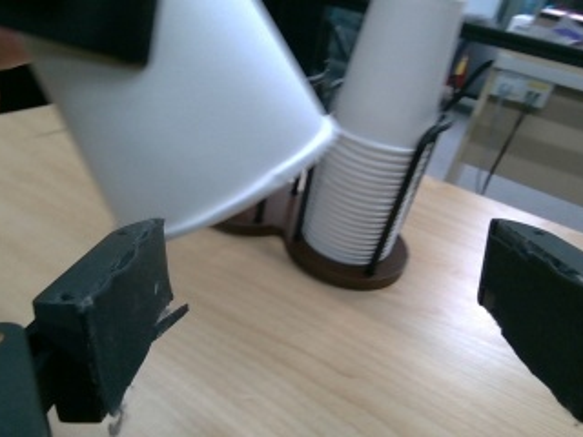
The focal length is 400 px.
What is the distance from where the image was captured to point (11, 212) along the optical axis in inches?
12.15

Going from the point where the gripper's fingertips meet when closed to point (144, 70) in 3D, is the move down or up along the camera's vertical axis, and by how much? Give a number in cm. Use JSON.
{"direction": "up", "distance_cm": 4.1}

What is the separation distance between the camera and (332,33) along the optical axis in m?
1.473

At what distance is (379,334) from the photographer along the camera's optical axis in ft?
0.881

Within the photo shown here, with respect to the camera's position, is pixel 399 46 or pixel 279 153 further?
pixel 399 46

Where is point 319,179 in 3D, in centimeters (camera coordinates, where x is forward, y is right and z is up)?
(29.1, 2.1, 2.9)

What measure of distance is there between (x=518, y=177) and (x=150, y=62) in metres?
1.573

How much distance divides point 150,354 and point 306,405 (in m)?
0.093

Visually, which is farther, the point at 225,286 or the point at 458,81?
the point at 458,81

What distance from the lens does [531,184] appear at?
4.605 feet

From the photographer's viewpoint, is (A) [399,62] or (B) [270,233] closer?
(A) [399,62]

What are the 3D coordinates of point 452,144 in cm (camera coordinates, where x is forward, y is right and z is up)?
(266.2, 108.7, 49.8)

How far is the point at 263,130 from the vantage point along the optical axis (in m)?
0.102

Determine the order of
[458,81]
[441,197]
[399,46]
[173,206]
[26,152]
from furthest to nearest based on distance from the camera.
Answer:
[458,81], [441,197], [26,152], [399,46], [173,206]

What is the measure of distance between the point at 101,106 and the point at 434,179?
466 mm

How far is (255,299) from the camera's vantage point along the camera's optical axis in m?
0.276

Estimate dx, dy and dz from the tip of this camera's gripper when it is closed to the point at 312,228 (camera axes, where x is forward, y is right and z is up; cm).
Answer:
(20.0, 0.8, -0.1)

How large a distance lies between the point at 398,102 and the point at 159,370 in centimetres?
20.9

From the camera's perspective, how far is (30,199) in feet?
1.068

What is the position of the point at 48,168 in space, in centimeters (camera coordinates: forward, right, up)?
(36.9, -22.8, 4.7)

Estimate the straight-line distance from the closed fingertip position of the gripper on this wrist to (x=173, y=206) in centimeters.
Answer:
4.2

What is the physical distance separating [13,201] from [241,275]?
199 millimetres

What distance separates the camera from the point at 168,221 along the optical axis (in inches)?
4.13

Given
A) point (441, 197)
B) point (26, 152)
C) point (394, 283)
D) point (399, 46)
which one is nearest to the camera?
point (399, 46)

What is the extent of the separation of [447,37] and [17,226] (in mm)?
323

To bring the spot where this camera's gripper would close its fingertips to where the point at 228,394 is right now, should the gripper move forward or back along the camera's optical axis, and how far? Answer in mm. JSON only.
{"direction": "forward", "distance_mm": 101}

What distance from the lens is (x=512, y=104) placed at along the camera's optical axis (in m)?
1.314
